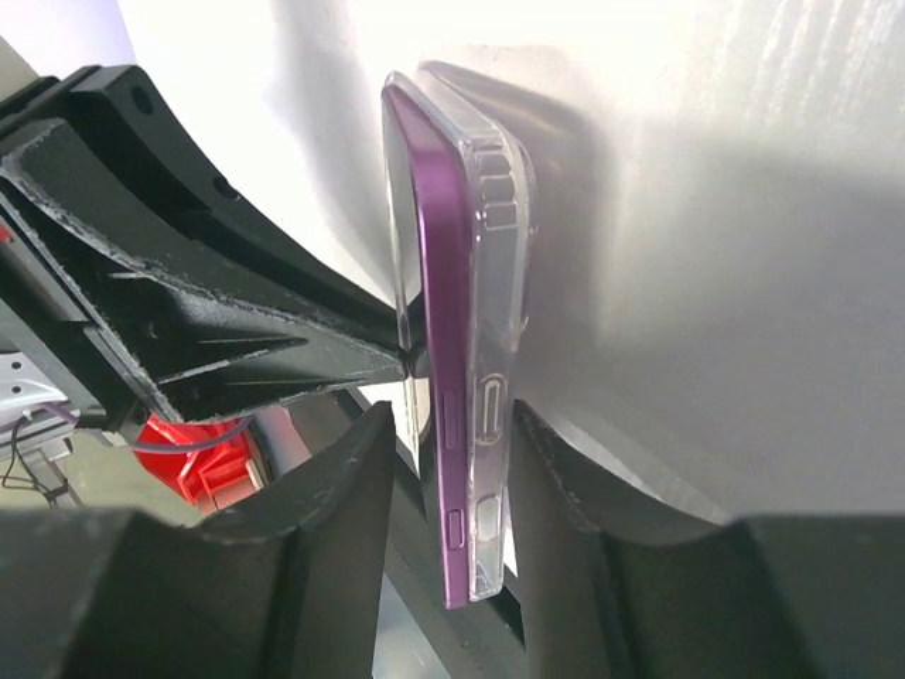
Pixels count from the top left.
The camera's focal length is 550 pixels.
- Is the purple phone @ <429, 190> less than 0.13 metres away from the gripper tips or not? True or false?
- True
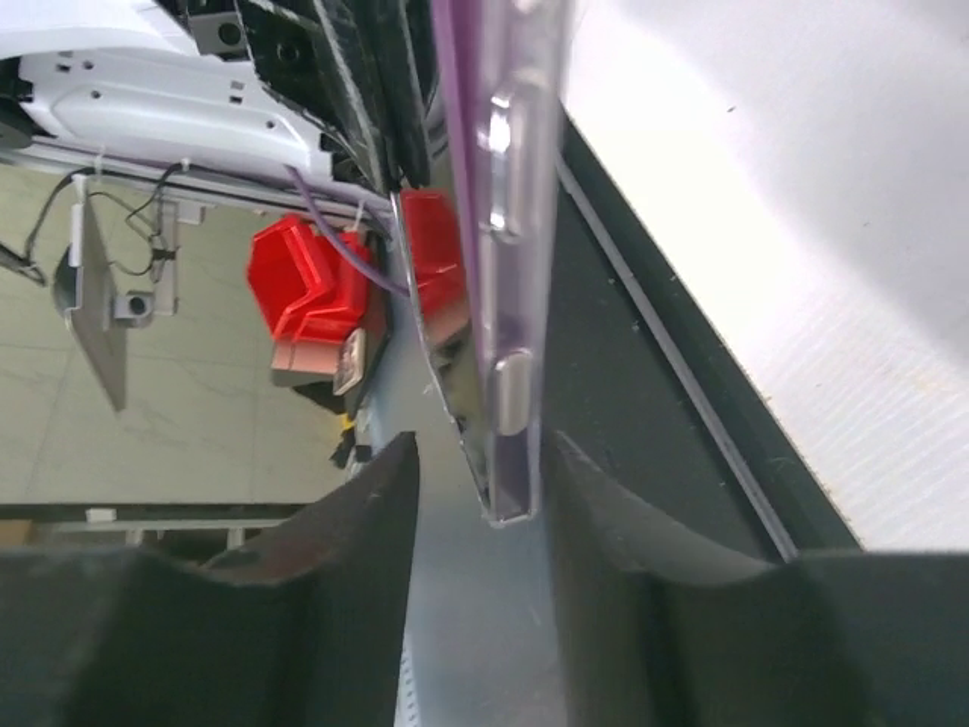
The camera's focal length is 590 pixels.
- Is the black strip @ <812, 521> less than 0.3 metres away from the gripper tips or not? True or false?
- True
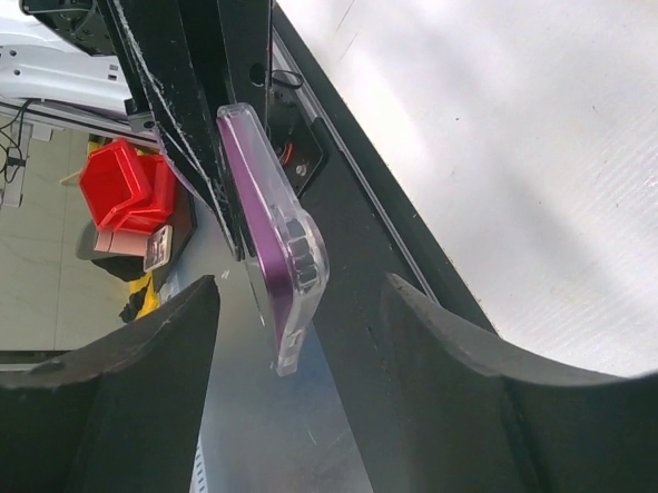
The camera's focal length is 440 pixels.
- Is the black strip @ <453, 295> less than 0.12 metres away from the gripper tips or not? True or false?
- False
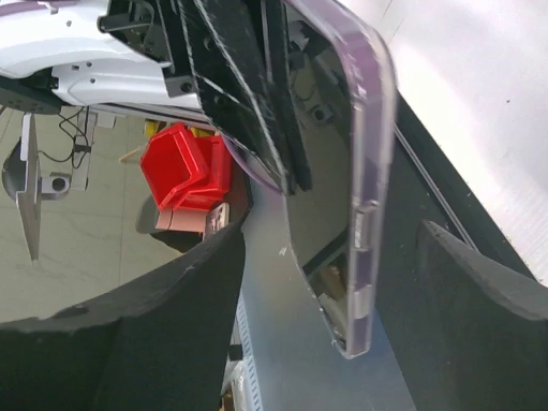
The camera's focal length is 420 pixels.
- Is the phone @ <320, 35> less than 0.09 metres away from the gripper tips or not? True or false?
- True
